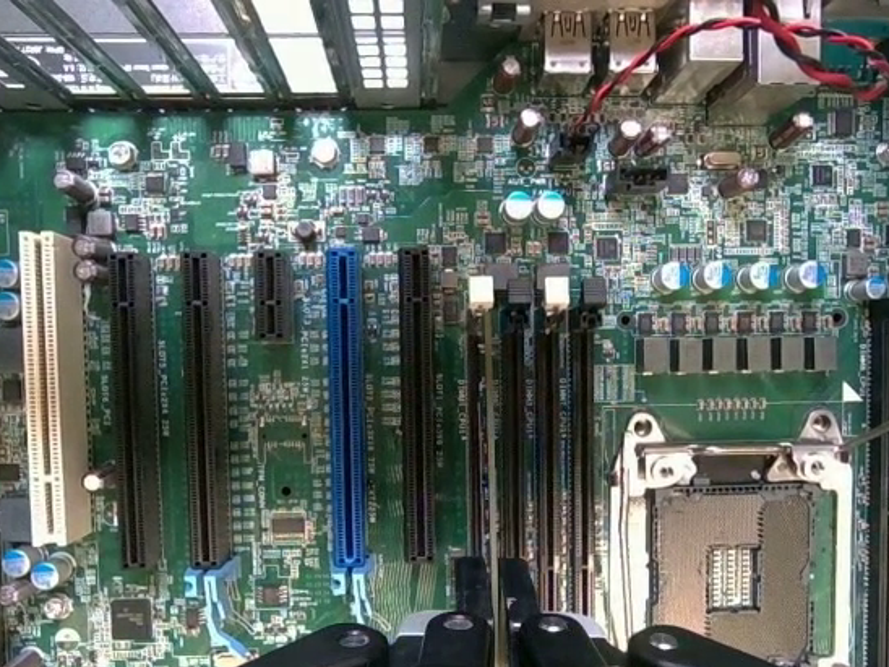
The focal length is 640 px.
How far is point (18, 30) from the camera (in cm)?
14.4
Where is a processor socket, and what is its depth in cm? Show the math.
Location: (732, 570)
Endpoints: (601, 552), (853, 548)
Apparent size = sqrt((853 - 601)**2 + (552 - 548)**2) = 252 px
Physical size ~ 8.0 cm
Distance from the camera = focal length * physical size / apparent size = 640 * 8.0 / 252 = 20.3 cm
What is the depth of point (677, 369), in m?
0.19
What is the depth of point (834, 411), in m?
0.20
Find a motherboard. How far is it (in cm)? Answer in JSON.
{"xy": [297, 242], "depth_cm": 18.8}
